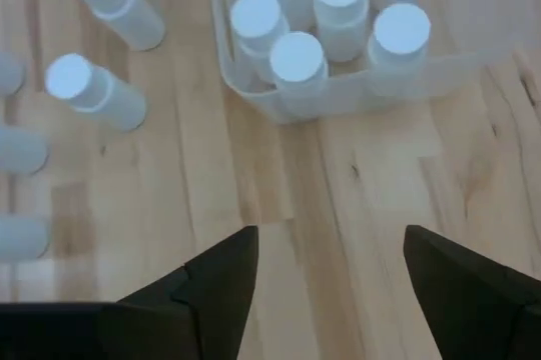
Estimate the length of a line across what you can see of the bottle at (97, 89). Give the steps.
Real span ~ 3.9 cm
Edges: (85, 114), (107, 71)
Apparent span = sqrt((107 - 85)**2 + (114 - 71)**2) = 48 px
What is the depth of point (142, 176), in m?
0.294
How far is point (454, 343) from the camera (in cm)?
7.8
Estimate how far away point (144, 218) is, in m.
0.288
